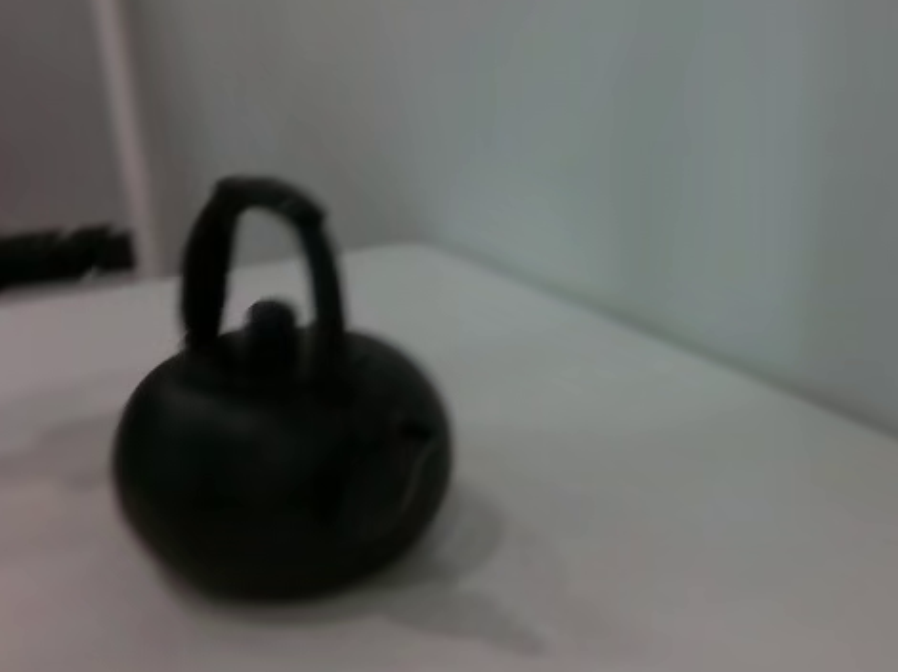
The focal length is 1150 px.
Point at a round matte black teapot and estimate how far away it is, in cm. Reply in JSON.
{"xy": [277, 478], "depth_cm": 40.7}
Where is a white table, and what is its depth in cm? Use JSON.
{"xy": [772, 554], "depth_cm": 46.4}
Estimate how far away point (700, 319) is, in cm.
68.2
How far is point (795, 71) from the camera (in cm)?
57.7
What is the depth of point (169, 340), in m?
0.745
